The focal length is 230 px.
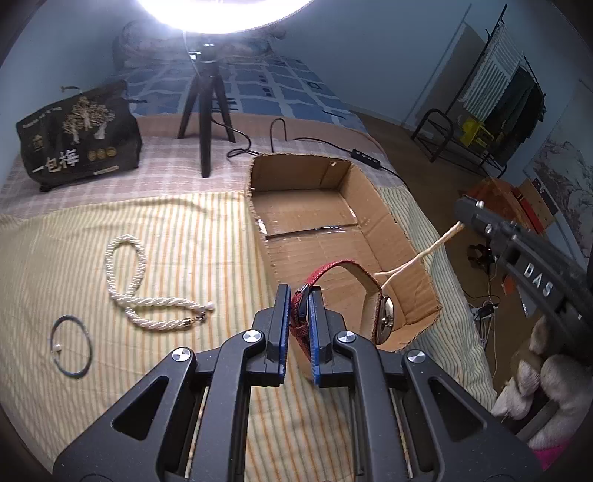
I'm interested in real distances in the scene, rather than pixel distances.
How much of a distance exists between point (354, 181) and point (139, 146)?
0.369 m

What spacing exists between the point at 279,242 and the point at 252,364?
0.707ft

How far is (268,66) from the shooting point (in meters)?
0.867

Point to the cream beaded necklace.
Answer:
(415, 260)

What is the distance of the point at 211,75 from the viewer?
25.2 centimetres

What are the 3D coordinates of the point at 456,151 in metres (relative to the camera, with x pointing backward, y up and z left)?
(-1.947, 0.920, -1.760)

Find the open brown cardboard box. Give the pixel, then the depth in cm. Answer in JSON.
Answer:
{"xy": [389, 222], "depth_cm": 29.1}

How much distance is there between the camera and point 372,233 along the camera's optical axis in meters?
0.317

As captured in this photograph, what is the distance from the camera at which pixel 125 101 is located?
0.684ft

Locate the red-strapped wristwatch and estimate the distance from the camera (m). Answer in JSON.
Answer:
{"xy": [377, 319], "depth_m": 0.123}

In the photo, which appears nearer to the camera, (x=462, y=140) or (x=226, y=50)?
(x=226, y=50)

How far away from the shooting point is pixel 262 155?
28.0 centimetres

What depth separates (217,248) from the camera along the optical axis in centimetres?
25.8

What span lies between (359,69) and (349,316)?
1.804 m

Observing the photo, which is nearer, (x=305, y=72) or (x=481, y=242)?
(x=305, y=72)

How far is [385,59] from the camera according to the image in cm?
128.3

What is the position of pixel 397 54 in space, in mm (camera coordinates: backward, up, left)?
(-1240, 1409, -788)

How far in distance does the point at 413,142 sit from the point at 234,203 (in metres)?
1.906

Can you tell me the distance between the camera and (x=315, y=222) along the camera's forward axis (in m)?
0.316
